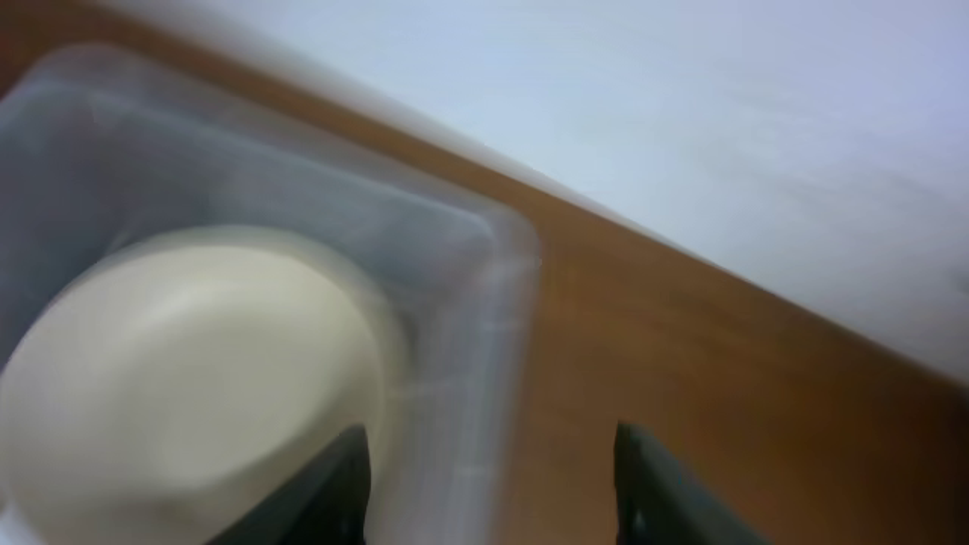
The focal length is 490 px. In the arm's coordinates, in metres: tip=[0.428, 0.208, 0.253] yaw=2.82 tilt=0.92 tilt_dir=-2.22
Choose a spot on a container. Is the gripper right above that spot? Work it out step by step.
Container: at (143, 156)
Spot straight below the gripper: (325, 480)
Offset right in the image ≈ -0.146 m
Offset up in the image ≈ 0.196 m
Image right, in the arm's axes = (cos(yaw), sin(yaw)) = (cos(2.82), sin(2.82)) = (-0.949, 0.316)
Image up, in the arm's axes = (-sin(yaw), cos(yaw)) = (-0.316, -0.949)
Move = offset right * image right + offset up * image up = -0.146 * (-0.949, 0.316) + 0.196 * (-0.316, -0.949) = (0.077, -0.232) m
New position = tip + move = (0.428, 0.208) + (0.077, -0.232) = (0.505, -0.024) m
Length of the move = sqrt(0.077^2 + (-0.232)^2) = 0.244 m
Lined up (within 0.02 m)? 0.244 >= 0.02, so no
